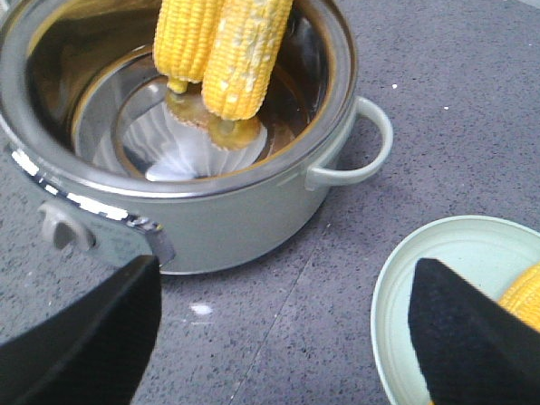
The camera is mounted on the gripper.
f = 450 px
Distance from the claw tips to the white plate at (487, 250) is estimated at 31cm.
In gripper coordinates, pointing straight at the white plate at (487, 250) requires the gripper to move down.
